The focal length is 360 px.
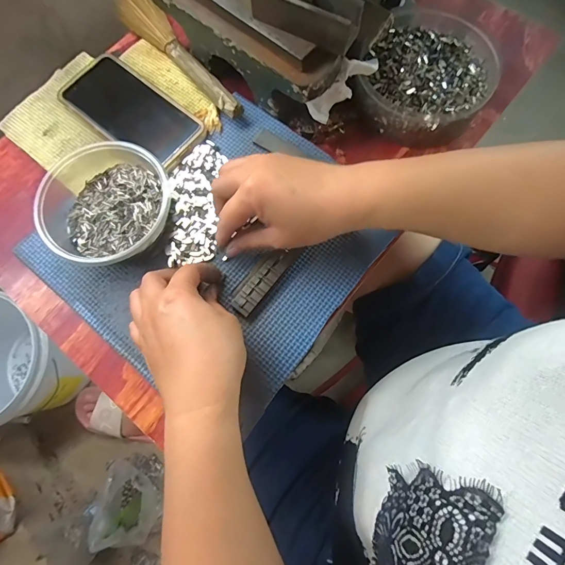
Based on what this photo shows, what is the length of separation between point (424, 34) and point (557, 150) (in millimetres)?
203

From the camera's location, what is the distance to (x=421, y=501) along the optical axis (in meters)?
0.193

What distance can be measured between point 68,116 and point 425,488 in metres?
0.467

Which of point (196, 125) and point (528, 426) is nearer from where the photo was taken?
point (528, 426)

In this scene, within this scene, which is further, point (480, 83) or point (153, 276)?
point (480, 83)

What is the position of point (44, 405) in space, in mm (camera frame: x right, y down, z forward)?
(-561, 291, 853)

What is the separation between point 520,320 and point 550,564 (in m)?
0.372

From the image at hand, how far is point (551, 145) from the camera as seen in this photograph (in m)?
0.269

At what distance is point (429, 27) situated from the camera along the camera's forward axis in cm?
39.1

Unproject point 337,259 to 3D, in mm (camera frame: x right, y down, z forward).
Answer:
(51, -21, 337)

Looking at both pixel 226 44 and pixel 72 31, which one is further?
pixel 72 31

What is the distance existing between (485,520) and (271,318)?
0.205 meters

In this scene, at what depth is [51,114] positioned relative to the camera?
1.293 ft

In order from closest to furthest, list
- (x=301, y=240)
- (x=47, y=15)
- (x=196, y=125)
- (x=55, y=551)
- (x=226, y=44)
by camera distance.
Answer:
(x=301, y=240), (x=226, y=44), (x=196, y=125), (x=47, y=15), (x=55, y=551)

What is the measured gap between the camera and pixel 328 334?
1.066m

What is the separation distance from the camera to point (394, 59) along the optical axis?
0.364 meters

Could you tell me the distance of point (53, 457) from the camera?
91.9cm

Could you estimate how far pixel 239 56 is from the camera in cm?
34.1

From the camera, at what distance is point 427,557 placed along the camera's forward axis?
6.76 inches

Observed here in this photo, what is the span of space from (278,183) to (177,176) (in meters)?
0.150

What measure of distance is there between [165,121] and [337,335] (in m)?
0.795

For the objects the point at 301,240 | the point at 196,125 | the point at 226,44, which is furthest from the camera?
the point at 196,125

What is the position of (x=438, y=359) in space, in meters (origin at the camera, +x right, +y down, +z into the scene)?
(0.165, 0.082, 0.384)
